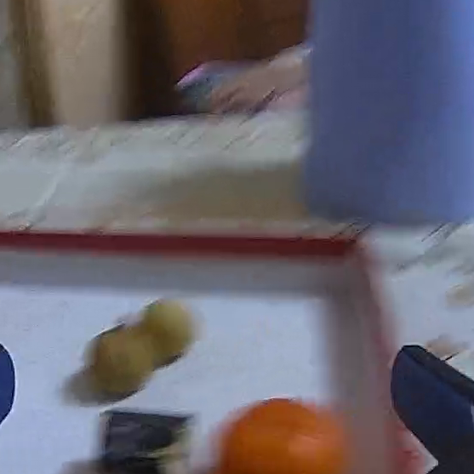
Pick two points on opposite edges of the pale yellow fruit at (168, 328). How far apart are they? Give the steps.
Physical span ≈ 2.6 cm
Edges: (155, 301), (181, 355)
Span in pixels = √((181 − 155)² + (355 − 301)²) = 60 px
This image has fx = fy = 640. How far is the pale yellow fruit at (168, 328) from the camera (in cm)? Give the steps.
Depth = focal length × physical span / span in pixels = 640 × 2.6 / 60 = 27.7 cm
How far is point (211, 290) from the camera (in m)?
0.333
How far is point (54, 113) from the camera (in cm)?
118.9
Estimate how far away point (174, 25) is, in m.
1.223
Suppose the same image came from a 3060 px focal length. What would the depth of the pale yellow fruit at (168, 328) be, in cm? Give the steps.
Depth = focal length × physical span / span in pixels = 3060 × 2.6 / 60 = 132.6 cm
